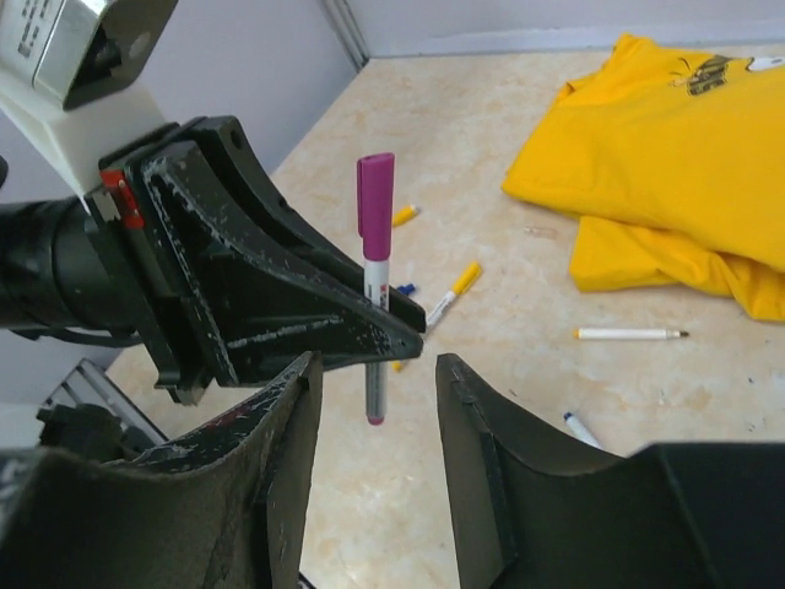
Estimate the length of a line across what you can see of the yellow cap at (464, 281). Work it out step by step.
True span ≈ 4.0 cm
Edges: (455, 294), (479, 264)
Apparent span = √((479 - 455)² + (294 - 264)²) = 38 px
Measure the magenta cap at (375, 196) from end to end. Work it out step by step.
True span ≈ 4.0 cm
Edges: (375, 155), (375, 260)
Apparent span = 260 - 155 = 105 px
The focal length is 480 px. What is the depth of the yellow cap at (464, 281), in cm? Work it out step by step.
Distance from the camera = focal length · true span / apparent span = 480 · 4.0 / 38 = 50.5 cm
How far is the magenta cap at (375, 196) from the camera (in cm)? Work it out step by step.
Distance from the camera = focal length · true span / apparent span = 480 · 4.0 / 105 = 18.3 cm
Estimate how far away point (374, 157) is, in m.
0.169
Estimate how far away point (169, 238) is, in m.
0.163
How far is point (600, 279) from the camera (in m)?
0.418
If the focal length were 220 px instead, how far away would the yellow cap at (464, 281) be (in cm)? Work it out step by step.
Distance from the camera = focal length · true span / apparent span = 220 · 4.0 / 38 = 23.2 cm
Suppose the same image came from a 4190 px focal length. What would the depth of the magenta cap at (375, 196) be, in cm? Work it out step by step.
Distance from the camera = focal length · true span / apparent span = 4190 · 4.0 / 105 = 159.6 cm
